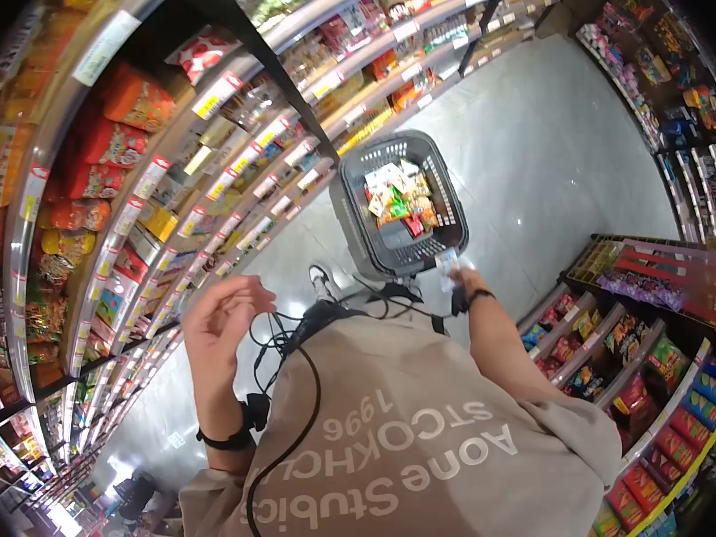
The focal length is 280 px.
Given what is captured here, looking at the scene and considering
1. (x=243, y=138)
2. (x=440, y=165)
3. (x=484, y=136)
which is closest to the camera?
(x=243, y=138)

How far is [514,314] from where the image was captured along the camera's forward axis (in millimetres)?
1414

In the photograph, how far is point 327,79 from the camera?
572 mm

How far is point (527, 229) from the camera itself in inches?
55.44

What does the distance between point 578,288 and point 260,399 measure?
5.348 ft

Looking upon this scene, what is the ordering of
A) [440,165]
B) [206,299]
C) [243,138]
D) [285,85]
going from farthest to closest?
[440,165] → [243,138] → [285,85] → [206,299]

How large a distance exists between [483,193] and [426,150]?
612 mm

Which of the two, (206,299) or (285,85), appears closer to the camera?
(206,299)

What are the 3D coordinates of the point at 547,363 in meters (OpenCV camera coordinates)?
(0.926, 0.454, 1.055)

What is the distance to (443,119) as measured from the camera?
1.34m

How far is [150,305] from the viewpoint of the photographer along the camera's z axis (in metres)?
0.91

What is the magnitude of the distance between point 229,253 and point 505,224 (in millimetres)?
1483

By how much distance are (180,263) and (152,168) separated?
556mm

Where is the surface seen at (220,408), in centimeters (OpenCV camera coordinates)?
(-15.3, 15.6, 25.1)

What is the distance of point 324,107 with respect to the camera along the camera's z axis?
0.81m

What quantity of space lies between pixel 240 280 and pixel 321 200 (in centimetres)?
125.6

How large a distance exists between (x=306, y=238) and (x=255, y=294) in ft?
3.95

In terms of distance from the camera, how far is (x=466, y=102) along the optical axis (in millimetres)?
1296

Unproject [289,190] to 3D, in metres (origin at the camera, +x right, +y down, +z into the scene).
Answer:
(-0.284, -0.328, 1.103)

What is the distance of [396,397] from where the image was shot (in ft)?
0.89

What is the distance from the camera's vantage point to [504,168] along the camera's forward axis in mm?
1372

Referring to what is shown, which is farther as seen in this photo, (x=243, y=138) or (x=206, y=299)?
(x=243, y=138)
